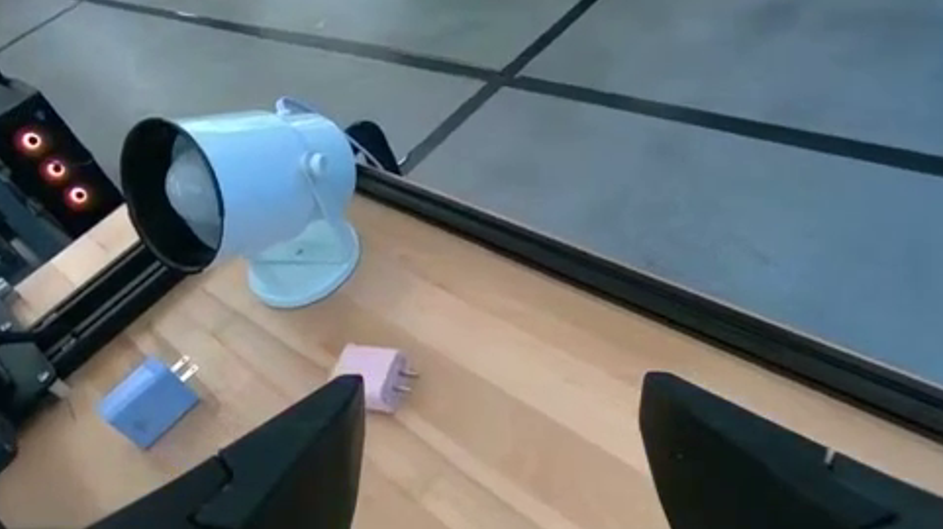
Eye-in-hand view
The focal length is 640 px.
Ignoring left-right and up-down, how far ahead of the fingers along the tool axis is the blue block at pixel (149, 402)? About 31.6 cm.
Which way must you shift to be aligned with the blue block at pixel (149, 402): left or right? Left.
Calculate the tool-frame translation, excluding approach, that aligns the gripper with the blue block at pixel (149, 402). Left: 23.4 cm and down: 18.3 cm.
